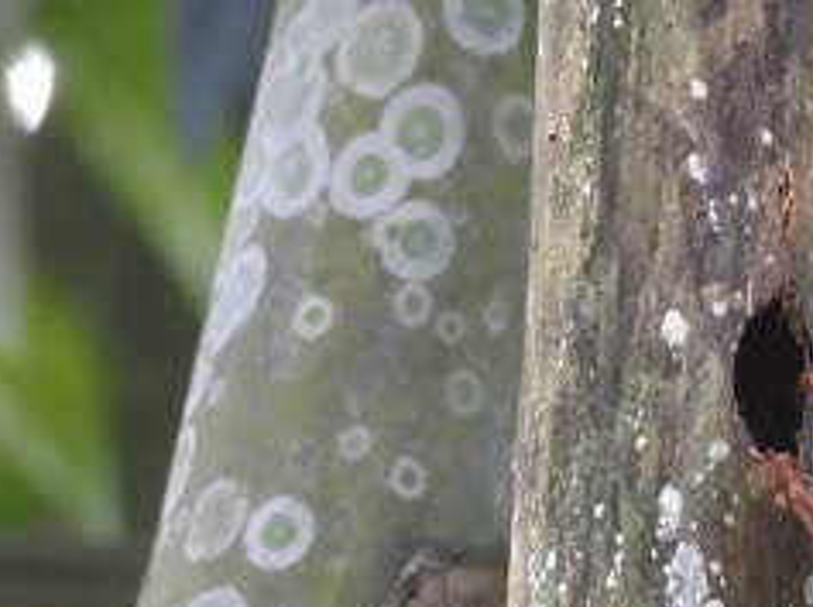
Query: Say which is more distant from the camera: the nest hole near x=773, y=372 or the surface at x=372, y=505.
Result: The surface at x=372, y=505
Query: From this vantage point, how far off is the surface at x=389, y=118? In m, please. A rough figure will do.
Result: 1.20 meters
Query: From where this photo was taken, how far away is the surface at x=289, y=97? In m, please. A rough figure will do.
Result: 1.22 meters
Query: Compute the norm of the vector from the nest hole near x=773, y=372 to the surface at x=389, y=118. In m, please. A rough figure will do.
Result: 0.32 meters
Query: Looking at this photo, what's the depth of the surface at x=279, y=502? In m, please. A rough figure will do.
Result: 1.13 meters
